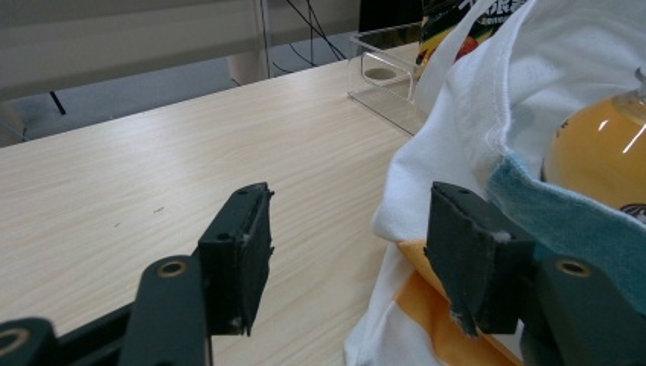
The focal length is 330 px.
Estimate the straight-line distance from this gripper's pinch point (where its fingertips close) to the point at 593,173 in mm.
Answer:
89

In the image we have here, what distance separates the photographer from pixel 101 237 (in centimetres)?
25.6

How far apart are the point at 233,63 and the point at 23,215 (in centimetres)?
184.5

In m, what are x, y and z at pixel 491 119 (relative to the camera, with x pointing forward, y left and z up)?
(0.111, -0.056, 0.022)

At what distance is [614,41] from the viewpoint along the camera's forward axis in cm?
24.0

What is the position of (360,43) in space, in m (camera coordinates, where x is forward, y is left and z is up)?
(0.382, -0.042, 0.162)

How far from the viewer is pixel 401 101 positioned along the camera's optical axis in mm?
431

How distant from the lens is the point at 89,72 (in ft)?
4.048

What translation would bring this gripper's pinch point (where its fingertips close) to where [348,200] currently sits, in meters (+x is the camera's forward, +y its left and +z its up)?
(0.174, -0.012, -0.007)

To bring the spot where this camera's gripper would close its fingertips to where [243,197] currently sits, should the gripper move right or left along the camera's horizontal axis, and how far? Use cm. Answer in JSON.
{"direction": "left", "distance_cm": 3.2}

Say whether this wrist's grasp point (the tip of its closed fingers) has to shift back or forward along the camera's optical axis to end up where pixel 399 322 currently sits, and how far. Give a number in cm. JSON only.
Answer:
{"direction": "forward", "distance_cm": 6.2}

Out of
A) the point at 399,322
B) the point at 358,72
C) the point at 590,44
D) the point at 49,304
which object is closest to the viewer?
the point at 399,322

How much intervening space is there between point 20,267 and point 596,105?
355 millimetres

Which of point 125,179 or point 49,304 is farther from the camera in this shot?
point 125,179

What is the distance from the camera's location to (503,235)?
7.0cm

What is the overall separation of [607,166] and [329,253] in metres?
0.168

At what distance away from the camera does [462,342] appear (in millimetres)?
168

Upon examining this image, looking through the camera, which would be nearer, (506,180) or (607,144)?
(506,180)

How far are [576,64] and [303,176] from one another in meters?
0.236

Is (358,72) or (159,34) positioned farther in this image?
(159,34)

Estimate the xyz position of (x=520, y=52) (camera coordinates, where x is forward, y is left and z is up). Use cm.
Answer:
(23.4, -14.0, 9.3)

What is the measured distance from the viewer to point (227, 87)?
1974 mm

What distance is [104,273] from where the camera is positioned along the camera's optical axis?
0.753 ft

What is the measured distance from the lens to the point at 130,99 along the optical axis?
1848mm

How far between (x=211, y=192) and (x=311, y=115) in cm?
16.7

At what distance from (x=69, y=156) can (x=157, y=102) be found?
1664 mm

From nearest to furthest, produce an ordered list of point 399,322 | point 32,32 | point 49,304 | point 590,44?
point 399,322
point 49,304
point 590,44
point 32,32
